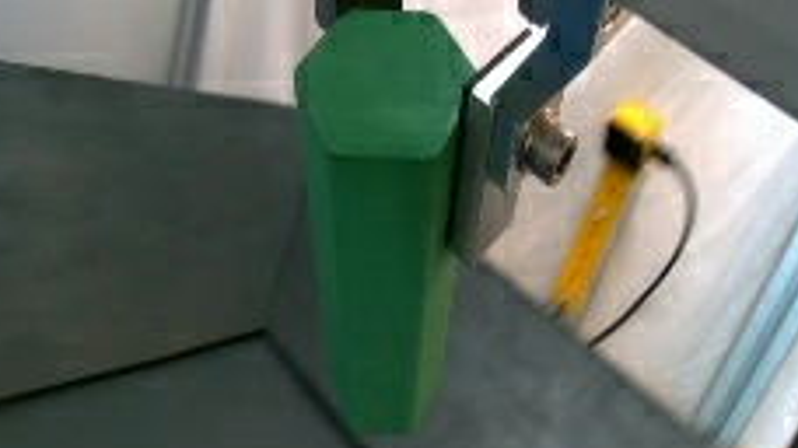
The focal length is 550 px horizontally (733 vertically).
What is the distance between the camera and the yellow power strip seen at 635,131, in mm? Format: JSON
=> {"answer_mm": 522}
